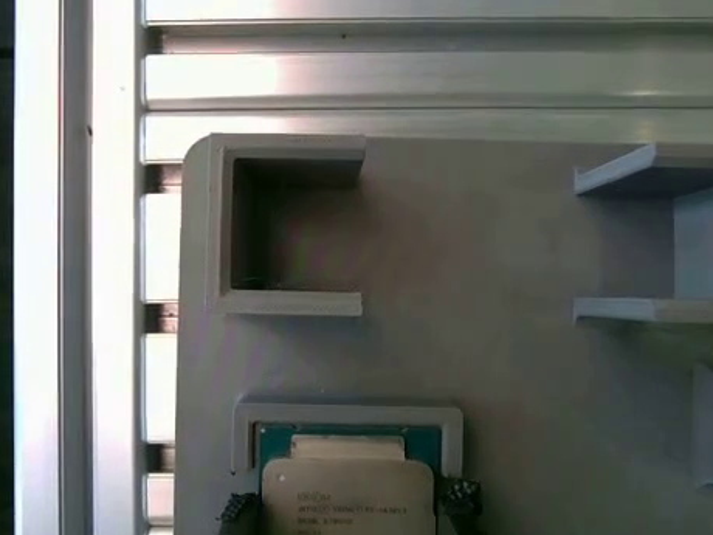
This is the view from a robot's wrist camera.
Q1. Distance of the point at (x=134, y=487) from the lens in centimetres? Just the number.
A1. 17.0

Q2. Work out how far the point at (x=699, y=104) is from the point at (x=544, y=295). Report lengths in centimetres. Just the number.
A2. 7.2

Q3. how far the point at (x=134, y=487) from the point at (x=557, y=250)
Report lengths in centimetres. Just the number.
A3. 13.6

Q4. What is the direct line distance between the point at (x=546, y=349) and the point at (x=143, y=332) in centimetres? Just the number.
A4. 11.3

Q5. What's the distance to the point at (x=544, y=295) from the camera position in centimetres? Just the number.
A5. 17.1

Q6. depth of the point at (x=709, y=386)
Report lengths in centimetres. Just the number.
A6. 17.0

